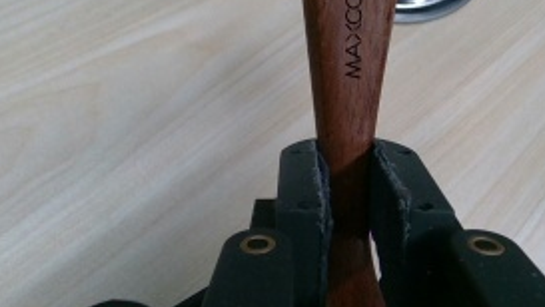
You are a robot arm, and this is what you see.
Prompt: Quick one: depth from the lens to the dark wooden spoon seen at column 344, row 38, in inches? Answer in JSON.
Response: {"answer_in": 3.4}

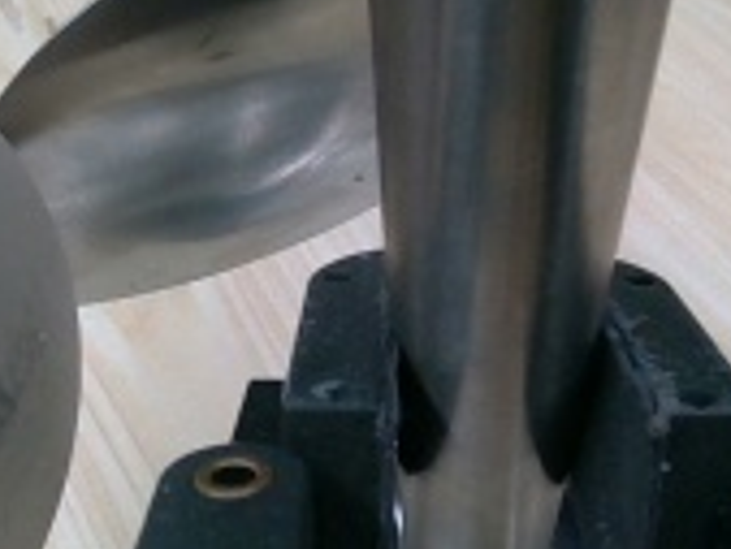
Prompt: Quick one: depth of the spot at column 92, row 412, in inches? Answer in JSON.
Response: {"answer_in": 9.7}

